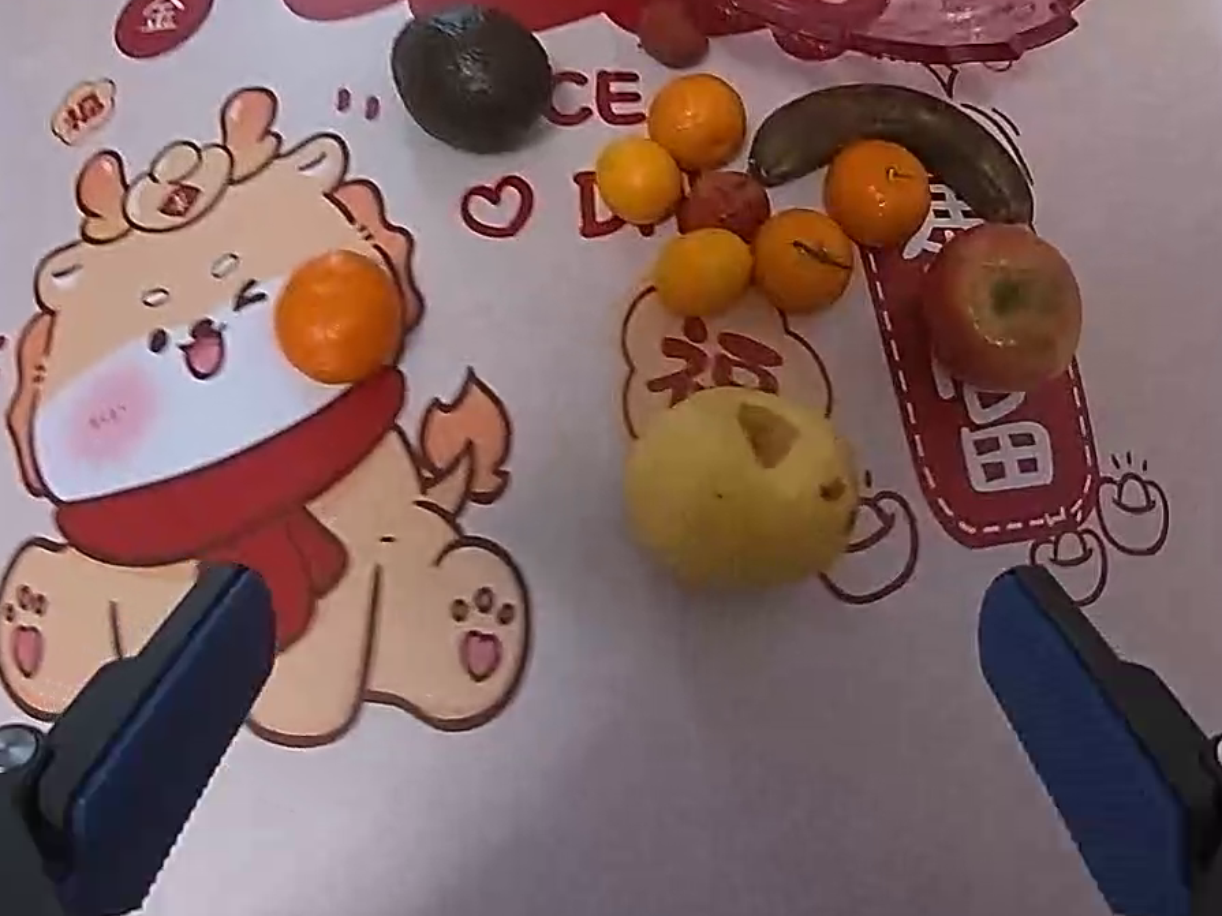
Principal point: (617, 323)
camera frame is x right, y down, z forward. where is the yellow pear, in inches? (1.4, 1.7, 9.2)
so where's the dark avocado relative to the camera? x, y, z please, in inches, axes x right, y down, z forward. (-2.1, -3.8, 11.8)
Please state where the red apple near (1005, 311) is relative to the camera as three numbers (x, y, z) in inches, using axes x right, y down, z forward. (5.5, -0.3, 11.1)
